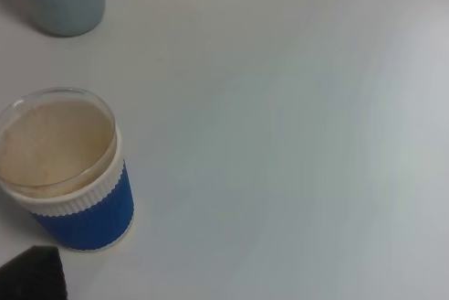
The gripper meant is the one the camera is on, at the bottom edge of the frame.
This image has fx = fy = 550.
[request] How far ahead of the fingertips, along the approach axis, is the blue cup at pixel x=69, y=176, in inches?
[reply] 7.5 inches
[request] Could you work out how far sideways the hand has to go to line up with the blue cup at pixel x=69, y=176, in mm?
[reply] 118 millimetres to the left
